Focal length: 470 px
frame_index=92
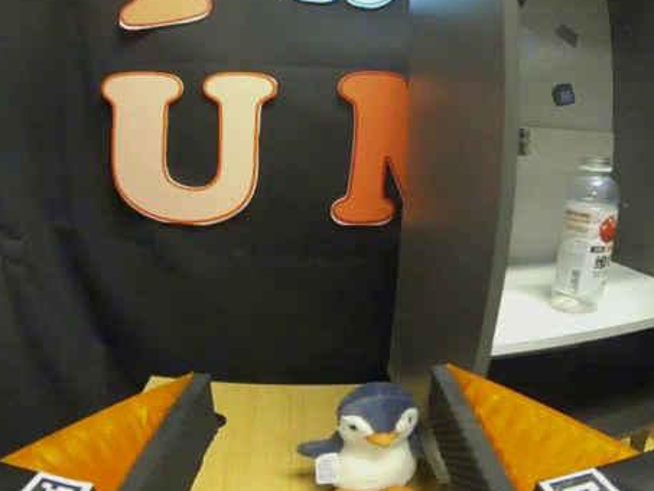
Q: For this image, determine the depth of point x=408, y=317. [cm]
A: In camera coordinates, point x=408, y=317 has a depth of 66.6 cm.
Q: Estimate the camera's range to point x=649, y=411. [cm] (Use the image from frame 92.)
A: Point x=649, y=411 has a depth from the camera of 51.6 cm.
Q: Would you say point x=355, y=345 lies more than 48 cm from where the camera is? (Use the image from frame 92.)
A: yep
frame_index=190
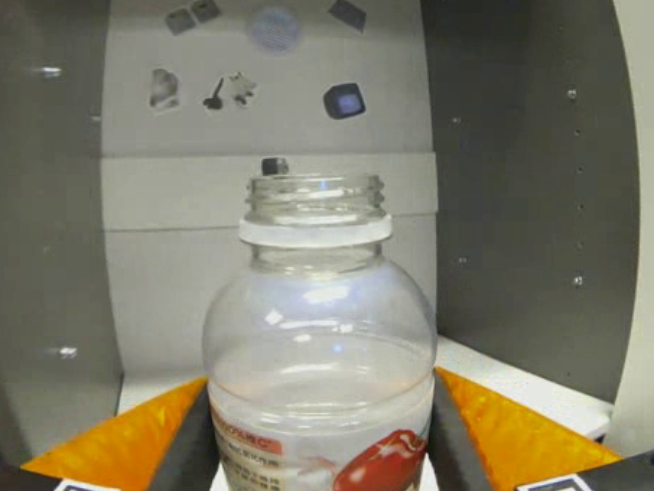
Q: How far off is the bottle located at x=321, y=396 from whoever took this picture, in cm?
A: Relative to the camera, the bottle located at x=321, y=396 sits at a depth of 10.2 cm.
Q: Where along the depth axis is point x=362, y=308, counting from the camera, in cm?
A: The depth of point x=362, y=308 is 10.7 cm.
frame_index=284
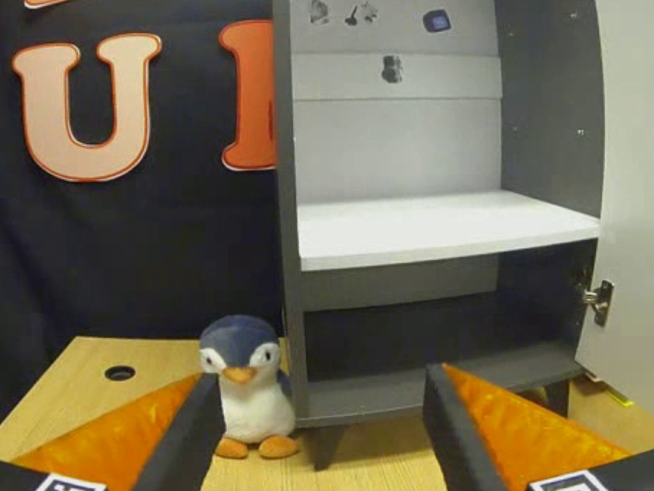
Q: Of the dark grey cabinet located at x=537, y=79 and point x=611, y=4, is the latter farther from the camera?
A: nope
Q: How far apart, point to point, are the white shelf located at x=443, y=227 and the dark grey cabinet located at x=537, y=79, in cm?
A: As the crow flies, the white shelf located at x=443, y=227 to the dark grey cabinet located at x=537, y=79 is 29.4 cm.
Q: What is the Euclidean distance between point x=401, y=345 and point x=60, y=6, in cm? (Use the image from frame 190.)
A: The direct distance between point x=401, y=345 and point x=60, y=6 works out to 25.4 cm.
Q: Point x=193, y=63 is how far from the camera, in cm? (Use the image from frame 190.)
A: The image puts point x=193, y=63 at a depth of 40.9 cm.
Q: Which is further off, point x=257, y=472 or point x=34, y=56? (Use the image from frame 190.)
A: Of point x=257, y=472 and point x=34, y=56, the one farther from the camera is point x=34, y=56.
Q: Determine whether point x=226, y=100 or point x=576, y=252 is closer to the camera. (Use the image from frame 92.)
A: Looking at point x=226, y=100 and point x=576, y=252, what sits nearer the lens is point x=576, y=252.
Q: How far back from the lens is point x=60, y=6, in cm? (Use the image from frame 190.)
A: The image puts point x=60, y=6 at a depth of 19.1 cm.
